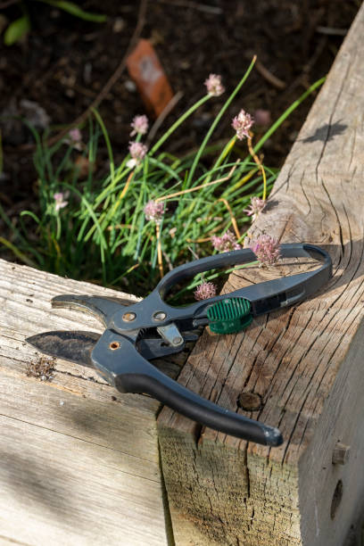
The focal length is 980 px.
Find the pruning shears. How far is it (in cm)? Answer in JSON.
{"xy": [177, 329], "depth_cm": 62.4}
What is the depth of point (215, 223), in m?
0.870
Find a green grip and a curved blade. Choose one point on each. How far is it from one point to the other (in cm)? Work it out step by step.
Green grip: pixel (229, 316), depth ≈ 62.4 cm
Curved blade: pixel (92, 304), depth ≈ 65.4 cm
Difference across the image ≈ 9.1 cm
Depth difference = 65.4 - 62.4 = 3.0 cm
Total distance = sqrt(difference across the image^2 + depth difference^2) = sqrt(9.1^2 + 3.0^2) = 9.6 cm
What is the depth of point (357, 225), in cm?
71.6
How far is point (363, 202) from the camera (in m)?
0.733
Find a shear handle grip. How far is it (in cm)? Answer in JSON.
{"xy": [171, 392], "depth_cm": 57.7}
